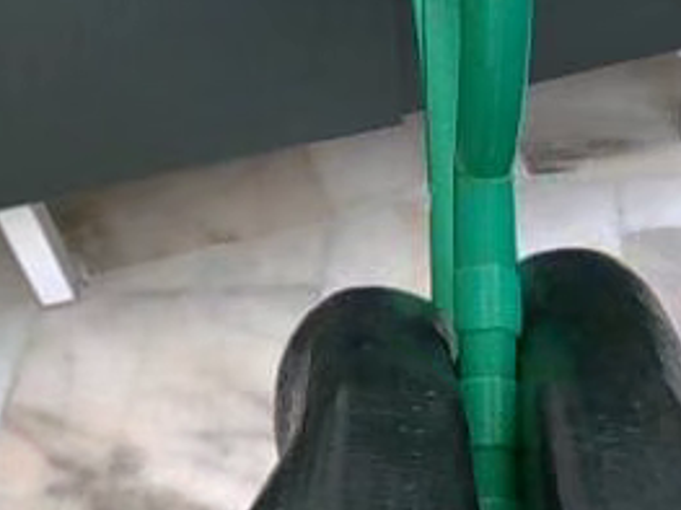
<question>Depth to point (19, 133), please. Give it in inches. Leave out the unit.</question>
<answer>34.1</answer>
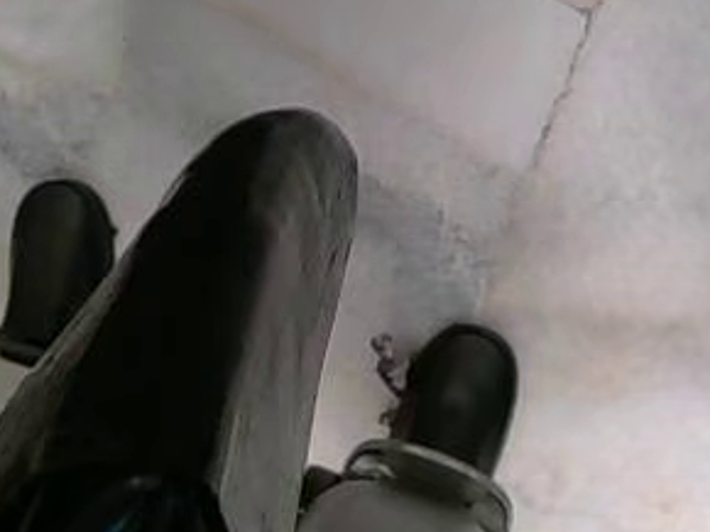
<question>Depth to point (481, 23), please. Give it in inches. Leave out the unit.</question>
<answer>24.8</answer>
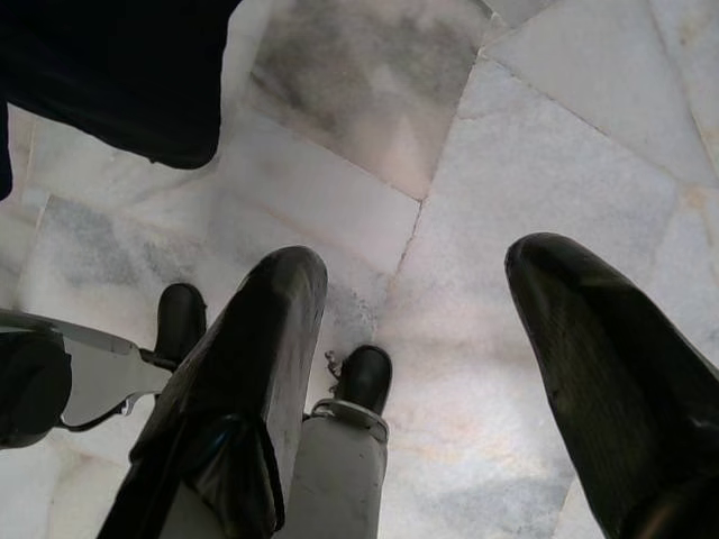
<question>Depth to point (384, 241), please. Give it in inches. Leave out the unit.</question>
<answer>25.5</answer>
